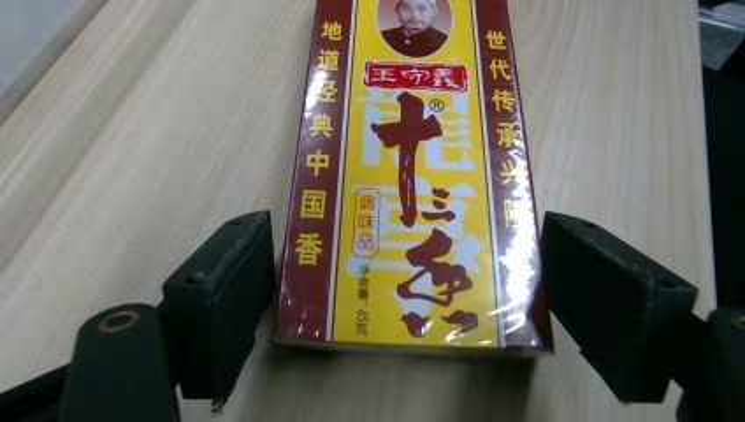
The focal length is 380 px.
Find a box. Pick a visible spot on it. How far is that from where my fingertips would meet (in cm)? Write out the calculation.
Where the fingertips would meet: pixel (405, 236), depth ~ 11.4 cm
Box: pixel (412, 261), depth ~ 8.9 cm
Forward = object depth - fingertip depth = 8.9 - 11.4 = -2.5 cm
Right of the fingertips ~ 0.0 cm
Down from the fingertips ~ 0.4 cm
Distance = sqrt(forward**2 + right**2 + down**2) = sqrt((-2.5)**2 + 0.0**2 + 0.4**2) = 2.5 cm
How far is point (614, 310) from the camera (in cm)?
6.9
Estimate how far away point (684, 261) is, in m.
0.114
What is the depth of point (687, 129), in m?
0.133
